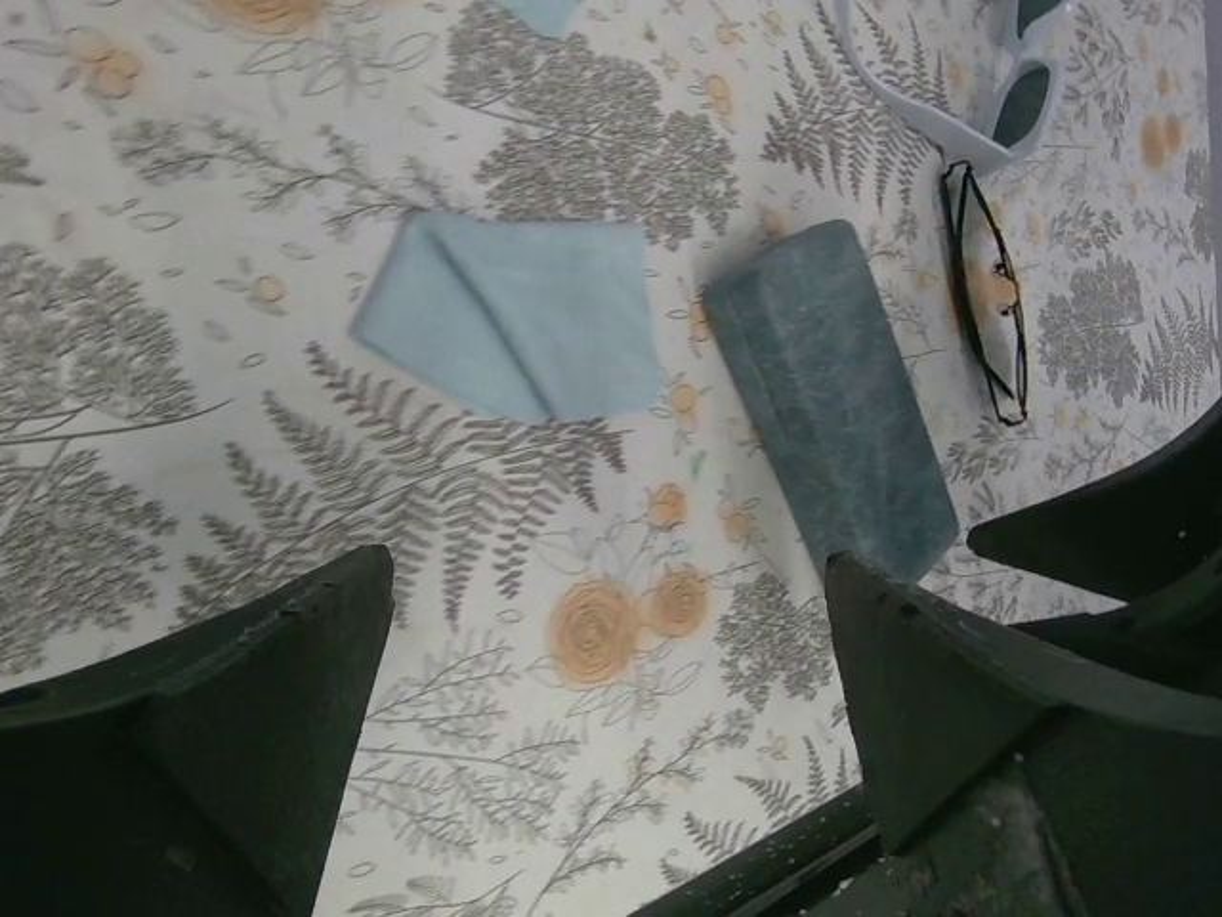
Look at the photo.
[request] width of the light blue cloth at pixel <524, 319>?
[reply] 6.6 centimetres
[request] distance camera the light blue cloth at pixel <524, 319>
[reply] 25.8 centimetres
